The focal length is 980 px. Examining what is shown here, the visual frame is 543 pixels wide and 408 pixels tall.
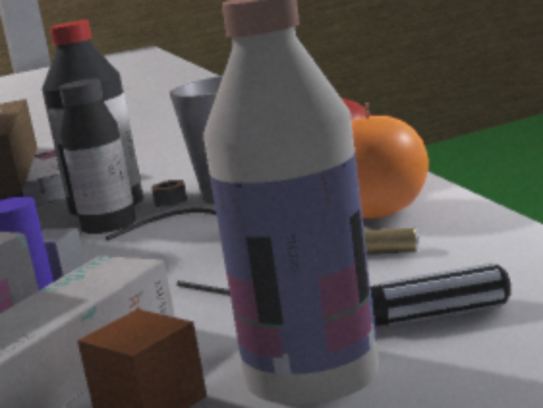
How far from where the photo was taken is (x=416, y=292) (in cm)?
48.4

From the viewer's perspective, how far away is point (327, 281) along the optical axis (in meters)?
0.41

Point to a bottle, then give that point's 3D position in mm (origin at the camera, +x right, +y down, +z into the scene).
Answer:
(95,159), at (-127, -32, 703)

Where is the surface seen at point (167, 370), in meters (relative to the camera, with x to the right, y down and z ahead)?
(-0.046, 0.073, 0.424)

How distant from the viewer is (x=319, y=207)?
40.3 centimetres

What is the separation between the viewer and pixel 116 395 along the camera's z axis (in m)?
0.43

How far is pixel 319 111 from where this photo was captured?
1.310 feet

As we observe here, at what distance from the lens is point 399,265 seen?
57.0 centimetres

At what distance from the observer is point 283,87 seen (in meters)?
0.40

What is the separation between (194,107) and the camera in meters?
0.71

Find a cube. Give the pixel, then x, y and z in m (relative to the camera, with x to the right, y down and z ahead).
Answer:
(143,370), at (-0.054, 0.071, 0.414)
